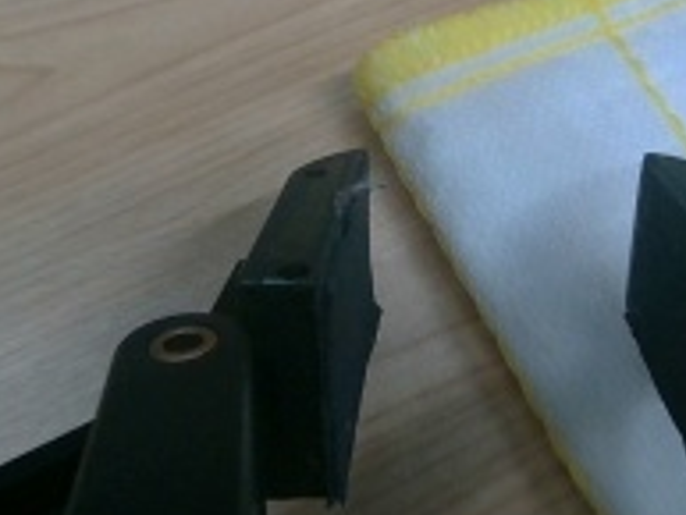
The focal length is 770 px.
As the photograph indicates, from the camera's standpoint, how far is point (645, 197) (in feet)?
0.293

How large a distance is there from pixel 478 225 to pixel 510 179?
0.010m

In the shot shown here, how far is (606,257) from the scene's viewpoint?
10.1 cm

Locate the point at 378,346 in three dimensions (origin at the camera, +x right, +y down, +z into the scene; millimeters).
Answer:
(5, 13, 112)

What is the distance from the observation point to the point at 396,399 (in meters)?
0.109

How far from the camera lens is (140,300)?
11.3cm

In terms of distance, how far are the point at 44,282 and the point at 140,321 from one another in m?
0.015

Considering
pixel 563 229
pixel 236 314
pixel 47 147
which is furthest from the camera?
pixel 47 147

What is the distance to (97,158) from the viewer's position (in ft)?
0.400

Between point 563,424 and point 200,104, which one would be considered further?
point 200,104

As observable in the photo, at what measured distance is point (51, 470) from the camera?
0.069 metres

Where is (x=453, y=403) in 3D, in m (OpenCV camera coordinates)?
(0.016, 0.020, 0.109)

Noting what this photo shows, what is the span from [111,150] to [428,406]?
0.062 meters

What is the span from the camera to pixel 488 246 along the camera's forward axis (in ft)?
0.362

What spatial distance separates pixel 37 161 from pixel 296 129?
1.54 inches

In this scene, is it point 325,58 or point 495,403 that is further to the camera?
point 325,58

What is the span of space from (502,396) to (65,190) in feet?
0.233

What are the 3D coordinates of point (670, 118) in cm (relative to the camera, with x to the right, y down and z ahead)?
(5.1, -2.2, 11.4)

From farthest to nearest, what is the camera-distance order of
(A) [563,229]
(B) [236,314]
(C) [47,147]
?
(C) [47,147], (A) [563,229], (B) [236,314]

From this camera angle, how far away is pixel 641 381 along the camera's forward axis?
0.094 metres

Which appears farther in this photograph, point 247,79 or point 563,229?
point 247,79

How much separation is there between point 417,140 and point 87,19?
0.199 feet

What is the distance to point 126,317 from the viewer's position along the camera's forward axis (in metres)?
0.112
